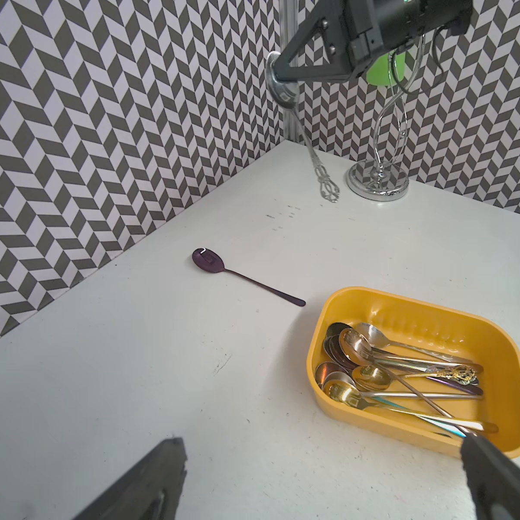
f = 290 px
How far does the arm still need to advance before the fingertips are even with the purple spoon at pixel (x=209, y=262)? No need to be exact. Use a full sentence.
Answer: Only counting the approach direction, the purple spoon at pixel (x=209, y=262) is forward of the fingertip plane by 15 inches.
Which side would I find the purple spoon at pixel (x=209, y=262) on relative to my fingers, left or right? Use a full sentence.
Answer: To bring the tool in line with the purple spoon at pixel (x=209, y=262), nudge it left.
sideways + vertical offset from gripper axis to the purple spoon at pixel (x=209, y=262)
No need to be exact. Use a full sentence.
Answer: The alignment correction needed for the purple spoon at pixel (x=209, y=262) in the gripper's frame is 6 inches to the left and 5 inches down.
